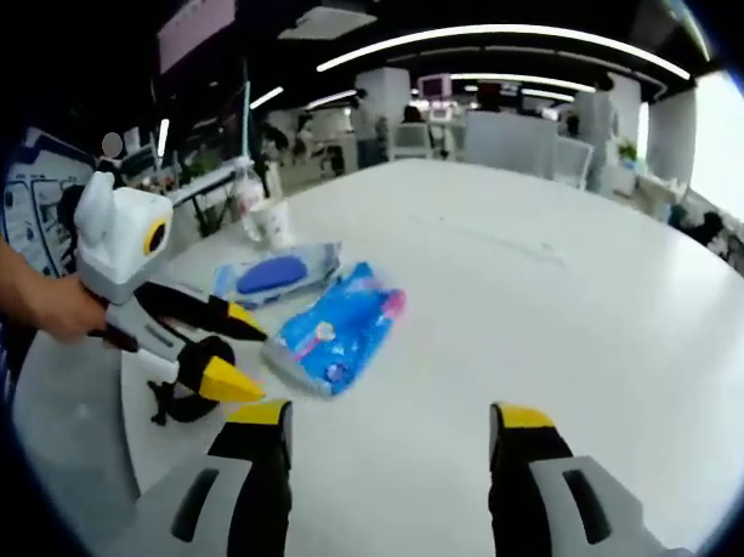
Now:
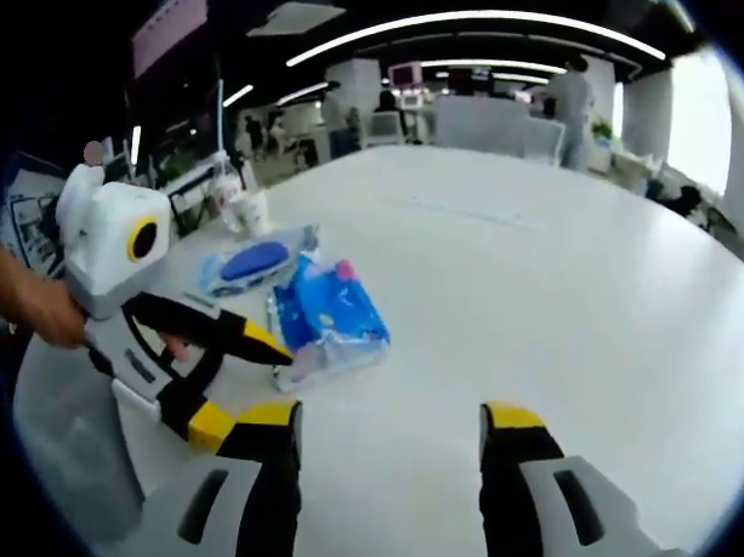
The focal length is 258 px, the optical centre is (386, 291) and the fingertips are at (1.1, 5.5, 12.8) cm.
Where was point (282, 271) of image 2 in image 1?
[300, 290]
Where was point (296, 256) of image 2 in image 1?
[316, 276]
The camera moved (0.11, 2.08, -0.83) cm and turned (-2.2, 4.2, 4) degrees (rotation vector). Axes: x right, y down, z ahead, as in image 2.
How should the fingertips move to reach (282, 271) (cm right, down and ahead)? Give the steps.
Same point in image 1: (300, 290)
Lens distortion: too large to triangulate
Depth by eye ≈ 31.8 cm
Right of the camera ≈ -13.7 cm
Down from the camera ≈ -2.7 cm
From the fingertips = (right, down, depth) − fingertips = (-13.7, -2.7, 31.8) − (1.1, 5.5, 12.8) = (-14.8, -8.2, 19.0) cm
Between the fingers? no
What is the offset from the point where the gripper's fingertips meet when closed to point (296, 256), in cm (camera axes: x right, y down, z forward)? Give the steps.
Same point in image 1: (316, 276)
Lens distortion: too large to triangulate
Depth by eye ≈ 32.4 cm
Right of the camera ≈ -11.9 cm
Down from the camera ≈ -4.6 cm
From the fingertips = (right, down, depth) − fingertips = (-11.9, -4.6, 32.4) − (1.1, 5.5, 12.8) = (-13.0, -10.1, 19.6) cm
Between the fingers? no
